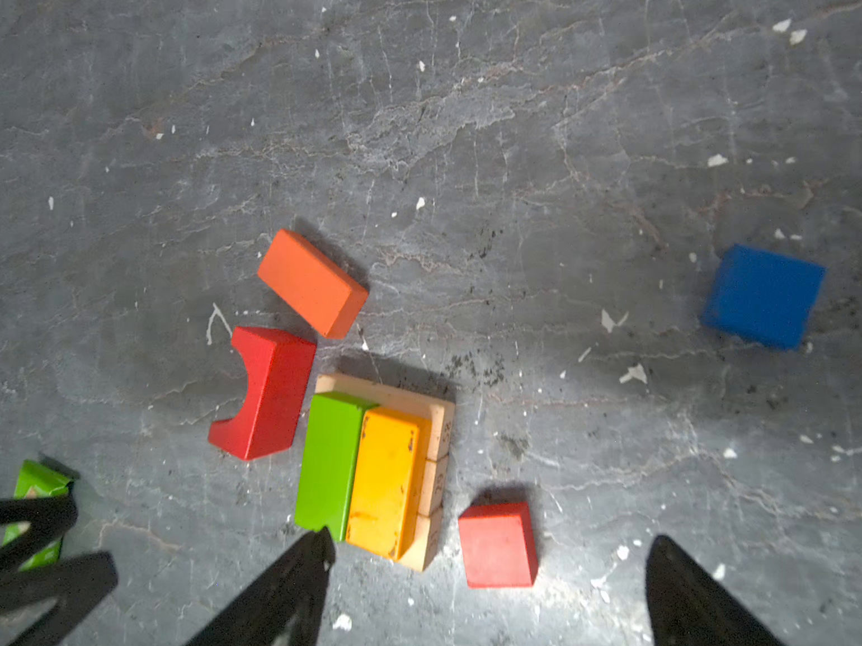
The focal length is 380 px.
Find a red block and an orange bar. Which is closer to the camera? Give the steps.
Red block: pixel (493, 527), depth ≈ 16.7 cm
Orange bar: pixel (310, 283), depth ≈ 20.0 cm
Comparison: 16.7 < 20.0
Answer: red block
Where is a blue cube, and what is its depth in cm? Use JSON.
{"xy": [765, 287], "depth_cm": 13.7}
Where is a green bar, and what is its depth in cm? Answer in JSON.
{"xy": [337, 411], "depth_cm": 17.8}
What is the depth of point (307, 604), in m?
0.082
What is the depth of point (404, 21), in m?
0.206
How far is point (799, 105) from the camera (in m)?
0.149
